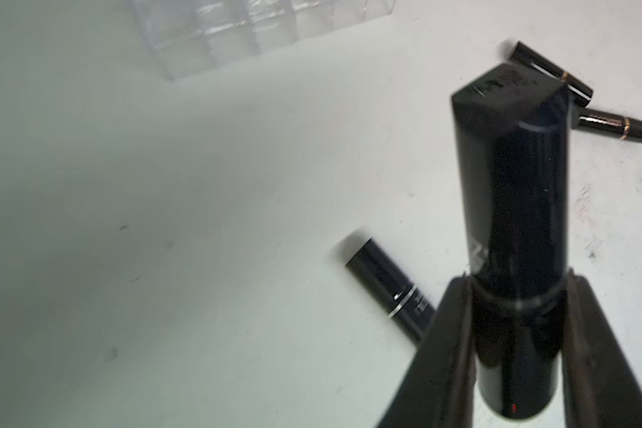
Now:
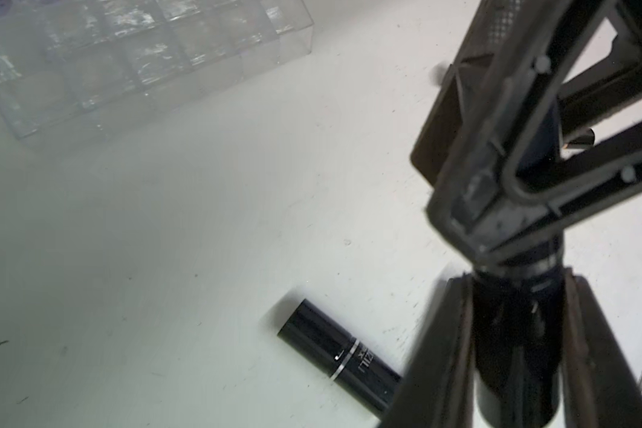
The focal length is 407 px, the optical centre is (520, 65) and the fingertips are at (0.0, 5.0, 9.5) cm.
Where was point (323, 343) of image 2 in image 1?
[384, 281]
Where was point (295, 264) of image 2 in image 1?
[363, 206]
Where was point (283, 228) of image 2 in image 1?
[356, 171]
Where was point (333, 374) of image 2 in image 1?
[390, 312]
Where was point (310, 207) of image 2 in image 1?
[380, 156]
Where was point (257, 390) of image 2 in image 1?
[322, 312]
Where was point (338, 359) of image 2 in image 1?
[396, 299]
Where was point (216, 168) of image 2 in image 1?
[303, 107]
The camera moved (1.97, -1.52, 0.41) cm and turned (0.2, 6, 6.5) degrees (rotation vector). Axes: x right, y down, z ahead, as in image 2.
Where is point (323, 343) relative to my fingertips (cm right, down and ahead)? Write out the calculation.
Same point in image 1: (384, 281)
Lens distortion: small
Corrected for the turn = (384, 281) rotated by (-0.2, -6, -6.5) degrees = (361, 308)
Parallax in x = 361 − 323 = 38 px
Pixels from centre = 361 − 520 = -159 px
Depth = (focal length × move right − pixels from centre × move ahead) ÷ parallax = (407 × 1.97 − (-159) × 0.41) ÷ 38 = (801.79 − (-65.19)) ÷ 38 = 866.98 ÷ 38 = 22.8 cm
Right of the camera ≈ -11.1 cm
Down from the camera ≈ 14.6 cm
Offset = (right, down, depth) − fingertips = (-11.1, 14.6, 22.8) − (0.0, 5.0, 9.5) = (-11.1, 9.6, 13.3) cm
Would closing now pinch that exact spot? no
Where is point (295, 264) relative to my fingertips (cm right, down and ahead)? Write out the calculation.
Same point in image 1: (363, 206)
Lens distortion: small
Corrected for the turn = (363, 206) rotated by (-0.2, -6, -6.5) degrees = (330, 234)
Parallax in x = 330 − 295 = 35 px
Pixels from centre = 330 − 520 = -190 px
Depth = (focal length × move right − pixels from centre × move ahead) ÷ parallax = (407 × 1.97 − (-190) × 0.41) ÷ 35 = (801.79 − (-77.9)) ÷ 35 = 879.69 ÷ 35 = 25.1 cm
Right of the camera ≈ -13.9 cm
Down from the camera ≈ 11.5 cm
Offset = (right, down, depth) − fingertips = (-13.9, 11.5, 25.1) − (0.0, 5.0, 9.5) = (-13.9, 6.5, 15.6) cm
Would closing now pinch that exact spot? no
